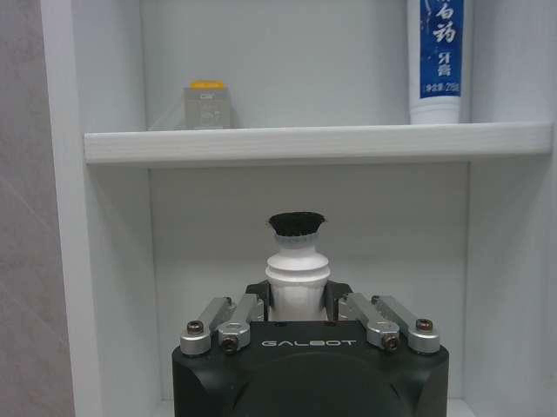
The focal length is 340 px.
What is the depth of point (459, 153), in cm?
19.1
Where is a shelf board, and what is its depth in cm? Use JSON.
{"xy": [312, 144], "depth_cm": 19.2}
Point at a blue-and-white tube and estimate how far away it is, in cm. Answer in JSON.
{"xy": [435, 61], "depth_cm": 23.1}
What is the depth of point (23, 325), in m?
0.312
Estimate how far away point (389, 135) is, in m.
0.190
